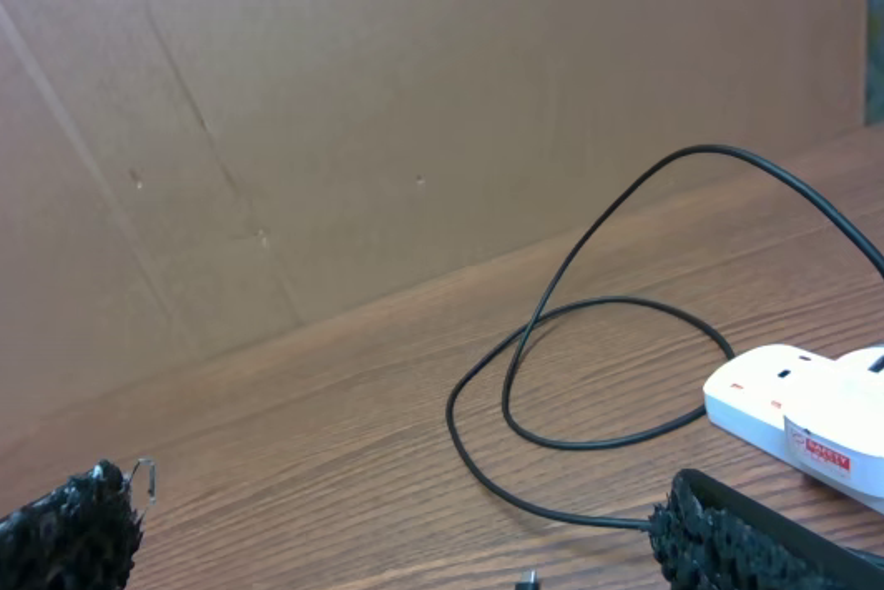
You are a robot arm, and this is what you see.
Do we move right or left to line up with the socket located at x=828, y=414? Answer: right
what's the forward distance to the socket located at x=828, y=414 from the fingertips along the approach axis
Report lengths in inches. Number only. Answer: 4.7
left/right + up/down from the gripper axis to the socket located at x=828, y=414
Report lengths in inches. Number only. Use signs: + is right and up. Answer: [7.2, -2.8]
